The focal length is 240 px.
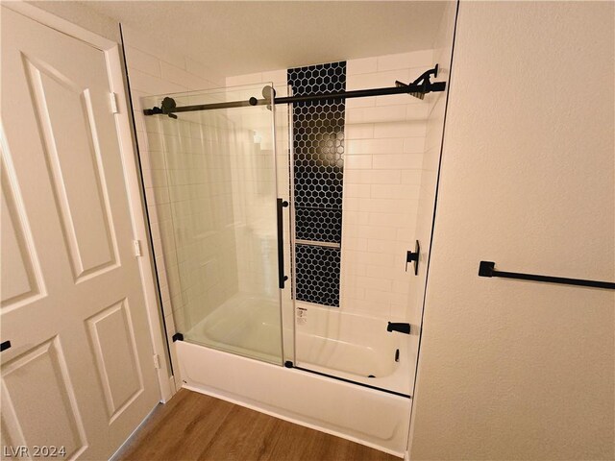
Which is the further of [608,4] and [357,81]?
[357,81]

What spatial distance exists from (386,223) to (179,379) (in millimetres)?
1901

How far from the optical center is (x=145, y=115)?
1403mm

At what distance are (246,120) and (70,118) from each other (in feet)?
2.53

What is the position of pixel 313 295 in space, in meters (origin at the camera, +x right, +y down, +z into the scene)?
(0.06, 0.58, 2.20)

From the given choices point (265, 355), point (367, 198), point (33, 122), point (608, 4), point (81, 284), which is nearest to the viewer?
point (608, 4)

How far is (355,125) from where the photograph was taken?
1777mm

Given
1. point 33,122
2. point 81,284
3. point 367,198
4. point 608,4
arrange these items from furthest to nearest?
1. point 367,198
2. point 81,284
3. point 33,122
4. point 608,4

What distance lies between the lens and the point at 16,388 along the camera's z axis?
93 centimetres

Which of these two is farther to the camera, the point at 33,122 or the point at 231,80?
the point at 231,80

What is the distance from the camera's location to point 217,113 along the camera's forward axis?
4.89 feet

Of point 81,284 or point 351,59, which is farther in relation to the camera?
point 351,59

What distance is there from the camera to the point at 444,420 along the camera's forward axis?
1092 mm

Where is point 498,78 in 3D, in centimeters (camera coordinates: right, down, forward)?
(60, -48, 77)

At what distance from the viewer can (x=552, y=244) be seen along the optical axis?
2.73ft

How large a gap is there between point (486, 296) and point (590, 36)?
2.75 ft

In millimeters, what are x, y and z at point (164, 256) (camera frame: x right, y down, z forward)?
(-926, 171, 1588)

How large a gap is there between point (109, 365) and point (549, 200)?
2059 mm

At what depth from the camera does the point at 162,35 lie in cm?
134

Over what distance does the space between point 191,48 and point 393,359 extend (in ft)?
8.34

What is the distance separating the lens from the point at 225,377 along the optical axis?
1.63 m

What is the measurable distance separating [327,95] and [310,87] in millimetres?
742

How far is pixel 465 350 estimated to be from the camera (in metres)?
0.99
